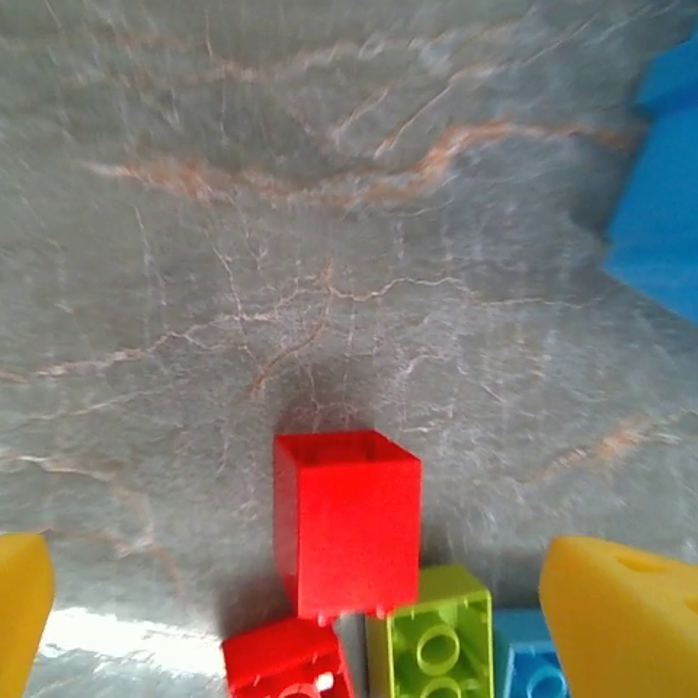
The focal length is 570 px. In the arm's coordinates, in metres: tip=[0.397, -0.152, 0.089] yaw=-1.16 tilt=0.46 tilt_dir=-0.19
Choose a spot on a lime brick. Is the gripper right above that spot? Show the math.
Lime brick: pixel (429, 640)
Going straight down, the gripper lands at: (229, 453)
Error right in the image ≈ 0.056 m
Error up in the image ≈ -0.056 m
Image right, in the arm's axes = (cos(yaw), sin(yaw)) = (cos(-1.16), sin(-1.16)) = (0.399, -0.917)
Image up, in the arm's axes = (-sin(yaw), cos(yaw)) = (0.917, 0.399)
Move = error right * image right + error up * image up = 0.056 * (0.399, -0.917) + (-0.056) * (0.917, 0.399) = (-0.029, -0.074) m
Target = tip + move = (0.397, -0.152) + (-0.029, -0.074) = (0.368, -0.226) m
Distance to move = sqrt((-0.029)^2 + (-0.074)^2) = 0.079 m
Lined up (within 0.02 m)? 0.079 >= 0.02, so no
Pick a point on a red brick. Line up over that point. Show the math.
Red brick: pixel (346, 515)
Going straight down, the gripper lands at: (229, 453)
Error right in the image ≈ 0.024 m
Error up in the image ≈ -0.009 m
Image right, in the arm's axes = (cos(yaw), sin(yaw)) = (cos(-1.16), sin(-1.16)) = (0.399, -0.917)
Image up, in the arm's axes = (-sin(yaw), cos(yaw)) = (0.917, 0.399)
Move = error right * image right + error up * image up = 0.024 * (0.399, -0.917) + (-0.009) * (0.917, 0.399) = (0.001, -0.026) m
Target = tip + move = (0.397, -0.152) + (0.001, -0.026) = (0.398, -0.178) m
Distance to move = sqrt(0.001^2 + (-0.026)^2) = 0.026 m
Lined up before moving (within 0.02 m)? 0.026 >= 0.02, so no
